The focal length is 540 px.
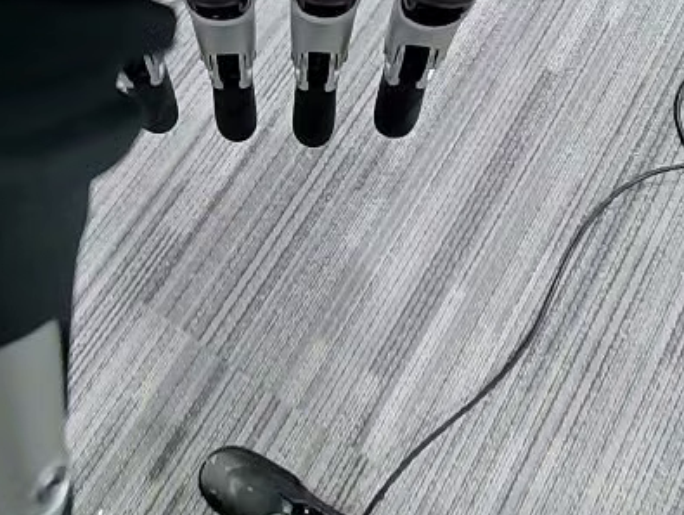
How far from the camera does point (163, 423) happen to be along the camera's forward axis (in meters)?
0.58

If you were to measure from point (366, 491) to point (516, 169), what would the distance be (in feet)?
1.35

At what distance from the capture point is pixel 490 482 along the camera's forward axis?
1.970 feet

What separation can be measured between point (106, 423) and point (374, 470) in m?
0.29

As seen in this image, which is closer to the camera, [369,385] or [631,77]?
[369,385]

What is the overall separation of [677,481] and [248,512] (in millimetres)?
453

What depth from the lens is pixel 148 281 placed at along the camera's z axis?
611 millimetres

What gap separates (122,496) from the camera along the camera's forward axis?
0.56 metres

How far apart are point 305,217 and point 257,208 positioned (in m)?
0.06

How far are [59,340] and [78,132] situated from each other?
2.4cm

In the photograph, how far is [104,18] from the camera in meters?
0.05

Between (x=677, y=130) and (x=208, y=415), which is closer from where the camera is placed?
(x=208, y=415)

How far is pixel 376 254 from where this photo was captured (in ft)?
2.11

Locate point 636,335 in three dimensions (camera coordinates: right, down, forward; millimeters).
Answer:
(327, 87, 659)

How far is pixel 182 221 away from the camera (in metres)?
0.63

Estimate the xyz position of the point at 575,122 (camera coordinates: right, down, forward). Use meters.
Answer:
(0.288, -0.170, 0.717)

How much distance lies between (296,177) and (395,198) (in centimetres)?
12.2

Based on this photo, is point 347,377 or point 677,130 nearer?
point 347,377

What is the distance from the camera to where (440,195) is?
671 millimetres

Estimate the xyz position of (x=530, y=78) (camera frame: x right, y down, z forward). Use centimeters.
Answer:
(23.8, -23.0, 72.7)

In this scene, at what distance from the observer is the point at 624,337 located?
65.7 centimetres
